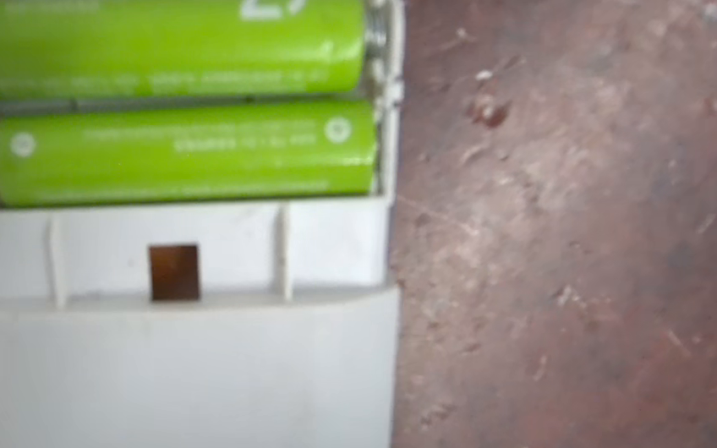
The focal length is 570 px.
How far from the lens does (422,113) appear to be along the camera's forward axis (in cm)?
9.8

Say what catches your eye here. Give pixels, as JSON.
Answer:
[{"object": "white remote", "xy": [179, 422]}]

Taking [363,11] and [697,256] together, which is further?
[697,256]

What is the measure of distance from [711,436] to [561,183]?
5.5 centimetres

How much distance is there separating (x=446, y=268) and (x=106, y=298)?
61 millimetres

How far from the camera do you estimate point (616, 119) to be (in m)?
0.104

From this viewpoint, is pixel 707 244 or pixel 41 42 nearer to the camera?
pixel 41 42

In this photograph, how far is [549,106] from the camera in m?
0.101

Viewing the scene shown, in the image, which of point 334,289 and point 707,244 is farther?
point 707,244

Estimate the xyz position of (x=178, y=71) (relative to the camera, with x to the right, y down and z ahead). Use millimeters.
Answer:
(-20, -16, 60)

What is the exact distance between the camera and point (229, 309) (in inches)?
2.48

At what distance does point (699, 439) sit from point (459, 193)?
64mm

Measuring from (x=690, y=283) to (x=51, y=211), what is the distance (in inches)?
4.10

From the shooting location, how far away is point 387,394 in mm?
76

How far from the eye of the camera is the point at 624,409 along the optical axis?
118 millimetres

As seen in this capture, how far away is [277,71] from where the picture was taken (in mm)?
62

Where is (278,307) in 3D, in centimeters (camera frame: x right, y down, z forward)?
(-0.9, 0.9, 6.5)

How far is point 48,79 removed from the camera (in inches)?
2.25
